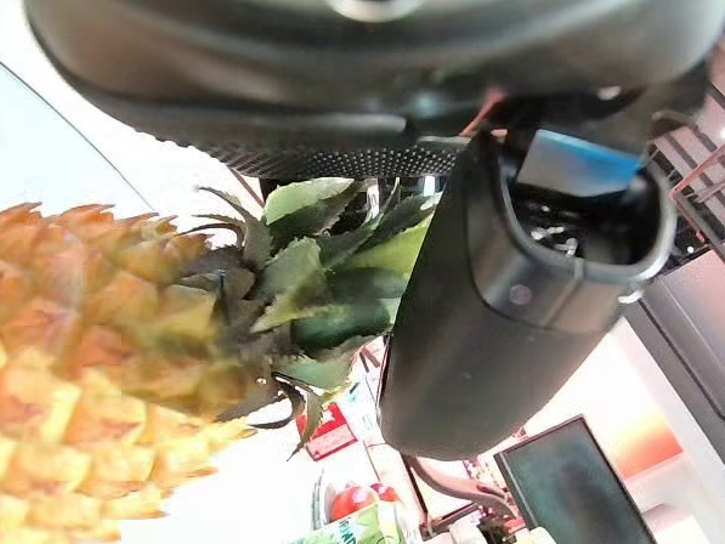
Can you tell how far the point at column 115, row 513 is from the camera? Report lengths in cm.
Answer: 8.9 centimetres
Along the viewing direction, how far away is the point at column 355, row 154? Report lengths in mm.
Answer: 72 millimetres
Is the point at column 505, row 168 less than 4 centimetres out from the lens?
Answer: no
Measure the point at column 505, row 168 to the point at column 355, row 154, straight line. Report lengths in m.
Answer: 0.030 metres
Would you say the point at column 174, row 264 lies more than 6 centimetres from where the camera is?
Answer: yes
